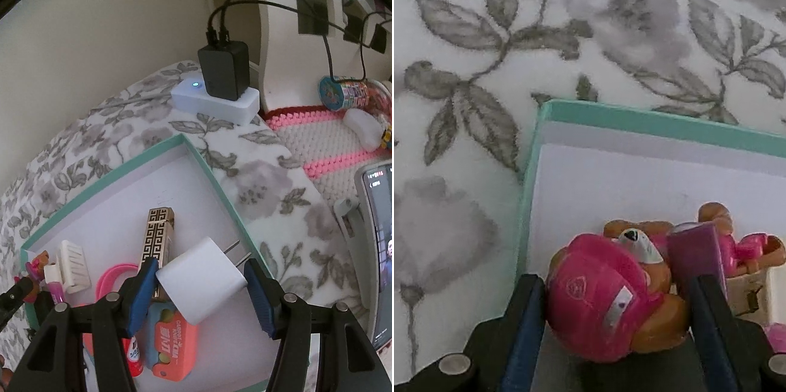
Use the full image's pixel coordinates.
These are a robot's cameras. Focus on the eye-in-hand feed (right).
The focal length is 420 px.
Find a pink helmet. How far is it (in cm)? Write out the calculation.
Pixel: (608, 304)
Endpoints: (552, 271), (641, 326)
Apparent size = sqrt((641 - 552)^2 + (326 - 271)^2) = 105 px
True size: about 2.7 cm
Distance = focal length * true size / apparent size = 420 * 2.7 / 105 = 10.8 cm
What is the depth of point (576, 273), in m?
0.10
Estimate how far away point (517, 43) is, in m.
0.19
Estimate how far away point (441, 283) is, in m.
0.14
